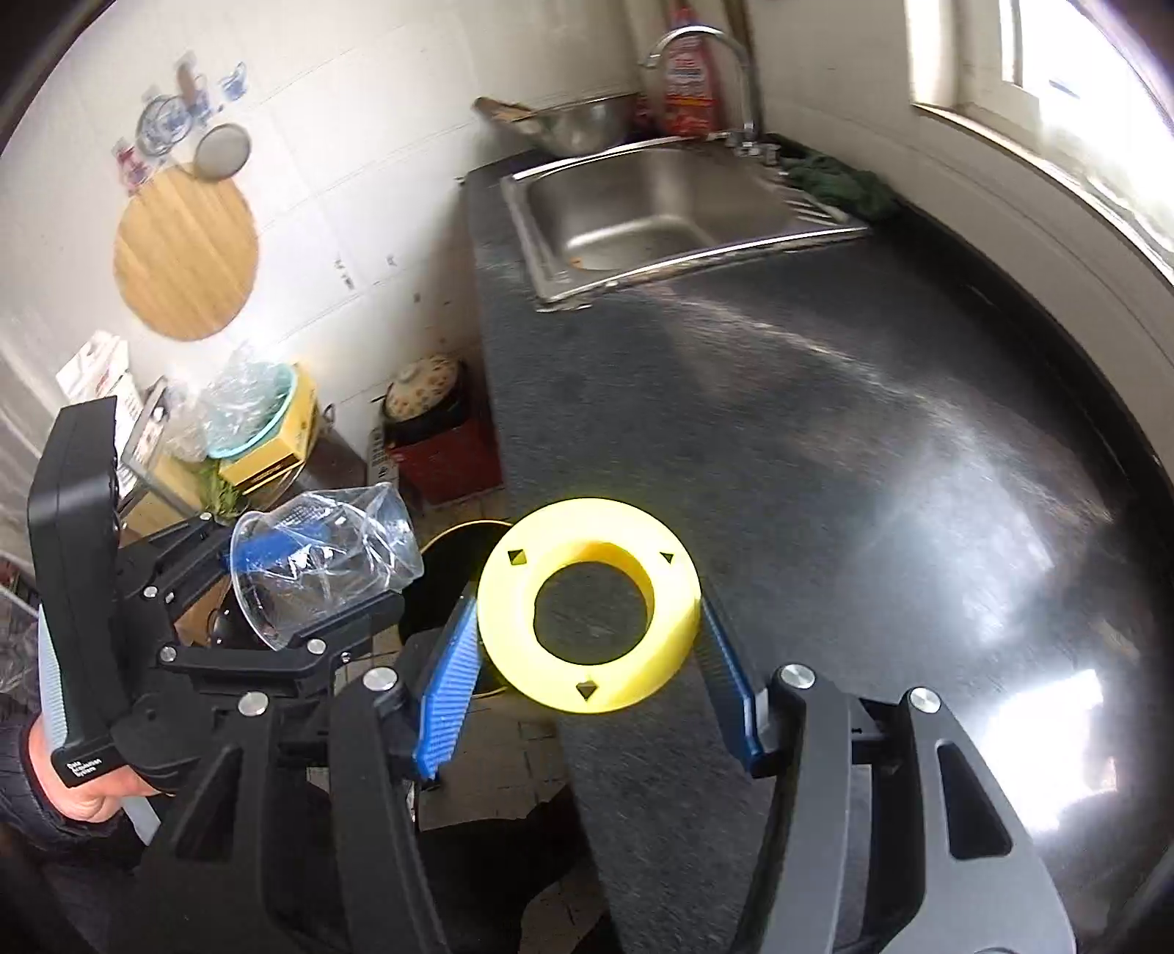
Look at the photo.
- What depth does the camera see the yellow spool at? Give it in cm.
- 11.8 cm
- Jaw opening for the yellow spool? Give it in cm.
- 5.4 cm
